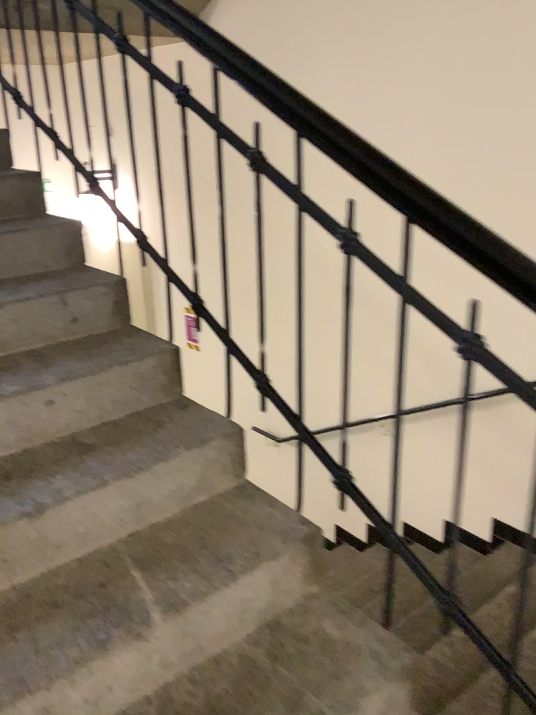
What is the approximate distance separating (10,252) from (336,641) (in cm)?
155

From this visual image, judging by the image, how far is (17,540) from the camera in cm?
143

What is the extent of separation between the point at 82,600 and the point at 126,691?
0.63ft

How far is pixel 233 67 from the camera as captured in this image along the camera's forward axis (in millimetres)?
1500

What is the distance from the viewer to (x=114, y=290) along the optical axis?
2.12m

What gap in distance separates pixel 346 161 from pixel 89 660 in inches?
41.9

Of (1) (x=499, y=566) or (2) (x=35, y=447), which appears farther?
(1) (x=499, y=566)

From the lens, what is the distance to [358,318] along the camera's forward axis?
3.76 metres

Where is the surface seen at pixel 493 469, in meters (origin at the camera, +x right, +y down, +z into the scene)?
(1.18, 0.58, 3.46)

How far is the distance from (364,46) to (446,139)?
2.43 ft

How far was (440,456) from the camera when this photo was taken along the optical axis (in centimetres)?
376

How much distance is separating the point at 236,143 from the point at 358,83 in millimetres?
2444

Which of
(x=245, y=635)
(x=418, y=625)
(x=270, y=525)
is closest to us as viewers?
(x=245, y=635)

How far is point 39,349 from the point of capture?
6.36ft

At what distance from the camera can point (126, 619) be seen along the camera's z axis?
1323mm

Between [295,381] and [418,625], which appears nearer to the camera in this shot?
[295,381]

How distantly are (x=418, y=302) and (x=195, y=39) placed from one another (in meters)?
0.87

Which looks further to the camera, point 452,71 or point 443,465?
point 443,465

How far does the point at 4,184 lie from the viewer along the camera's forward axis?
2399mm

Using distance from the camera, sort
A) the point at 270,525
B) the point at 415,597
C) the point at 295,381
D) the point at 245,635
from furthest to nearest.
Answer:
the point at 415,597
the point at 295,381
the point at 270,525
the point at 245,635

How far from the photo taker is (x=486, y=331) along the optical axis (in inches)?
130

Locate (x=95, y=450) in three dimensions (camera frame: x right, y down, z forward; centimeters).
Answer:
(-43, 23, 165)

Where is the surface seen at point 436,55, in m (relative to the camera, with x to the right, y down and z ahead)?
(0.82, -1.46, 3.14)
